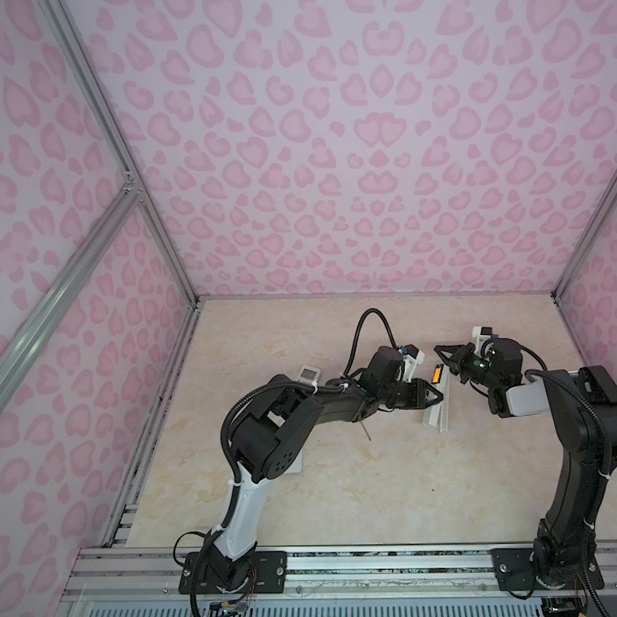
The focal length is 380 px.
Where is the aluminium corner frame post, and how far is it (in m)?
(65, 32), 0.704 m
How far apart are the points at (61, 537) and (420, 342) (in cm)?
91.2
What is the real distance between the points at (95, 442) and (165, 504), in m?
0.20
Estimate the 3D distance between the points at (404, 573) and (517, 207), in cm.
91.8
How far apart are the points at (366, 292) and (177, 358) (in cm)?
60.5
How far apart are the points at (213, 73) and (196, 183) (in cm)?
26.1
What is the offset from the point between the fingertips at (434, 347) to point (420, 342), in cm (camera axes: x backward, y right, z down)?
-12.4, -1.6, -1.0
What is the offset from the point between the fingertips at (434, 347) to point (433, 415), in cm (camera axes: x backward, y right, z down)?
10.0, -2.4, 15.3
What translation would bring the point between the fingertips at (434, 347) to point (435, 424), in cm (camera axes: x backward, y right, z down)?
10.4, -2.0, 17.2
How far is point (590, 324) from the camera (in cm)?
113.0
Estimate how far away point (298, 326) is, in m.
1.16
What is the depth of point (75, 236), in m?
0.77
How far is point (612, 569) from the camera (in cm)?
75.8
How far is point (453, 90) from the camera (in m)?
0.83
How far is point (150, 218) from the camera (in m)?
1.00
